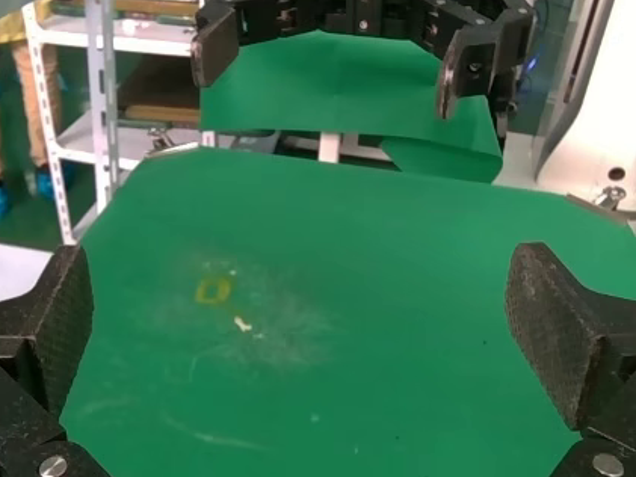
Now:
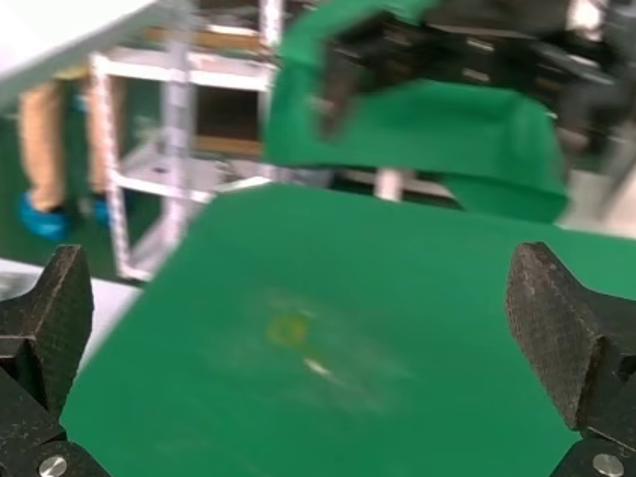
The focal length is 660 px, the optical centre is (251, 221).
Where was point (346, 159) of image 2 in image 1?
[284, 124]
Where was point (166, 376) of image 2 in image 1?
[93, 339]
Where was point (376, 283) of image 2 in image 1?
[304, 242]
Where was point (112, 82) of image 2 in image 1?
[44, 50]
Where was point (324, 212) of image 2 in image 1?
[254, 174]
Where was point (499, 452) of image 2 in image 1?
[416, 397]
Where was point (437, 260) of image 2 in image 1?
[364, 218]
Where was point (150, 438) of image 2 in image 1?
[76, 400]
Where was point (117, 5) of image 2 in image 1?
out of view
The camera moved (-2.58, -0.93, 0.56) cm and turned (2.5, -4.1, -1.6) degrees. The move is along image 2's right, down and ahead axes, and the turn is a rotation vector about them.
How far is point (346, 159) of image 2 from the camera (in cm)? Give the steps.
In image 1: (284, 124)
Lens distortion: small
With the camera's turn undone = (284, 124) rotated by (-2.5, 4.1, 1.6) degrees = (334, 154)
Disparity in x = 334 - 346 = -12 px
Pixels from centre = 334 - 251 = 83 px
Depth = (focal length * move right - pixels from centre * move ahead) / disparity = (660 * (-2.58) - 83 * 0.56) / (-12) = (-1702.8 - 46.48) / (-12) = -1749.28 / (-12) = 145.8 cm
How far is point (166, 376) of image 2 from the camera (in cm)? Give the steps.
In image 1: (93, 339)
Lens distortion: small
With the camera's turn undone = (93, 339) rotated by (-2.5, 4.1, 1.6) degrees = (137, 363)
Disparity in x = 137 - 166 = -29 px
Pixels from centre = 137 - 251 = -114 px
Depth = (focal length * move right - pixels from centre * move ahead) / disparity = (660 * (-2.58) - (-114) * 0.56) / (-29) = (-1702.8 - (-63.84)) / (-29) = -1638.96 / (-29) = 56.5 cm
